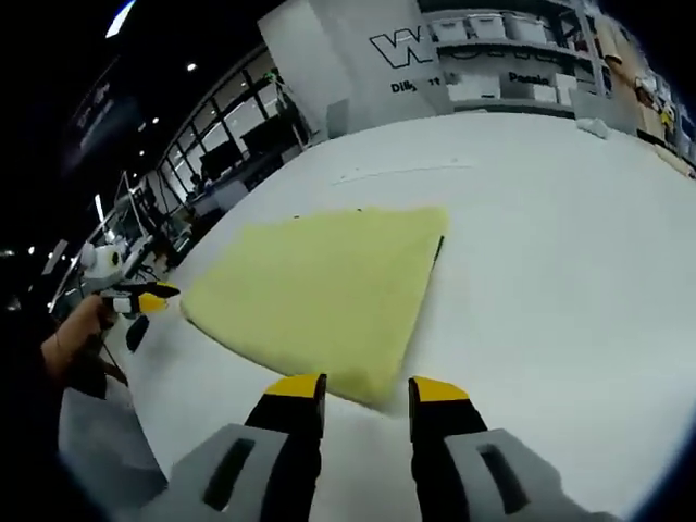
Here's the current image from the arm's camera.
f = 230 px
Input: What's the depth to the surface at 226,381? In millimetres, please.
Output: Around 180 millimetres.
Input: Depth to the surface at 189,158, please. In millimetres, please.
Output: Around 3733 millimetres.
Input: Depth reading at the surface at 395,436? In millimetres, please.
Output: Around 111 millimetres.
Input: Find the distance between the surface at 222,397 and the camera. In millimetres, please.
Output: Around 167 millimetres.
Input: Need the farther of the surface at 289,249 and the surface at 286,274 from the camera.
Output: The surface at 289,249.
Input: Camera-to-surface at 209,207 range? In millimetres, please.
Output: Around 2117 millimetres.
